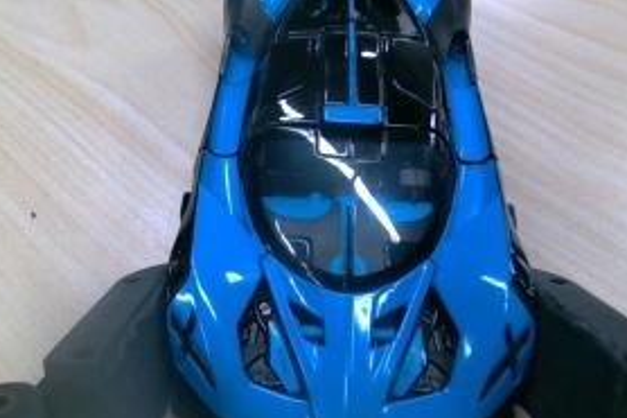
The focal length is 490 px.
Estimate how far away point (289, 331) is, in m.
0.075
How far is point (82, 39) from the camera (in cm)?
16.2
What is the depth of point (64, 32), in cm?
16.3
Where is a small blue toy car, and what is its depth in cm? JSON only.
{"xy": [352, 331], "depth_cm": 7.5}
